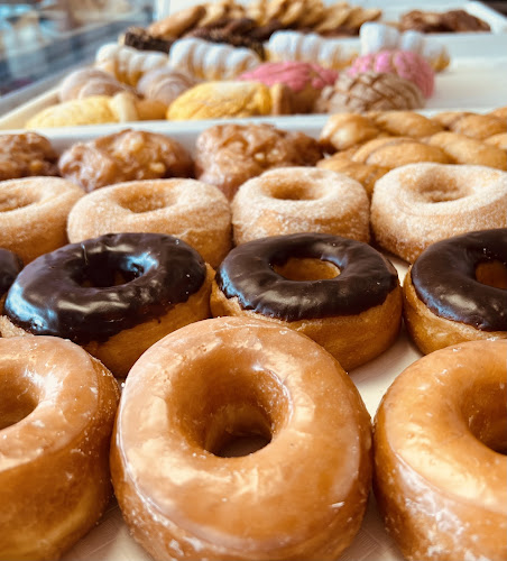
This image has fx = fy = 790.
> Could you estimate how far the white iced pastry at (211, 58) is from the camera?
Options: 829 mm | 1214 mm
829 mm
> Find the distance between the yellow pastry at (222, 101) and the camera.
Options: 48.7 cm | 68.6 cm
68.6 cm
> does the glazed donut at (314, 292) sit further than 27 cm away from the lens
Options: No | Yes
Yes
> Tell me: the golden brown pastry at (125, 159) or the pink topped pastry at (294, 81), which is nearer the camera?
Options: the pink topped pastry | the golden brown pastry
the golden brown pastry
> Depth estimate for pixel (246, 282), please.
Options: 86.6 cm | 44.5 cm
44.5 cm
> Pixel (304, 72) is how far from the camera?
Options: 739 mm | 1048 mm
739 mm
